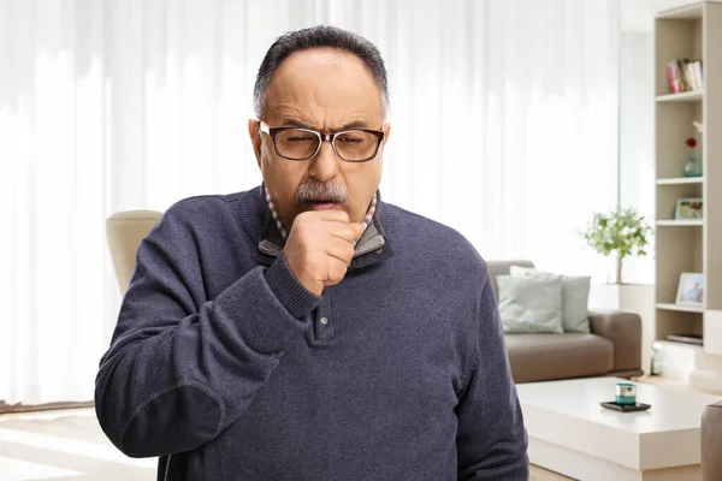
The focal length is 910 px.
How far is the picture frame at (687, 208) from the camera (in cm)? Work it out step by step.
Edge pixels: (675, 208), (702, 208)
Real size ≈ 19.4 cm
Size in the image = 702 - 675 = 27 px
Depth = focal length * real size / size in the image = 910 * 19.4 / 27 = 653.9 cm
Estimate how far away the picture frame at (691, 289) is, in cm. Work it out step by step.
Edge pixels: (689, 272), (689, 306)
Real size ≈ 23.9 cm
Size in the image = 306 - 272 = 34 px
Depth = focal length * real size / size in the image = 910 * 23.9 / 34 = 639.7 cm
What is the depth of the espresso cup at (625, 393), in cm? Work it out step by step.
Edge pixels: (625, 382), (625, 405)
Real size ≈ 9.5 cm
Size in the image = 405 - 382 = 23 px
Depth = focal length * real size / size in the image = 910 * 9.5 / 23 = 375.9 cm
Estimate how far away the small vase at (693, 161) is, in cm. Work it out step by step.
Edge pixels: (692, 149), (692, 177)
Real size ≈ 19.6 cm
Size in the image = 177 - 149 = 28 px
Depth = focal length * real size / size in the image = 910 * 19.6 / 28 = 637.0 cm
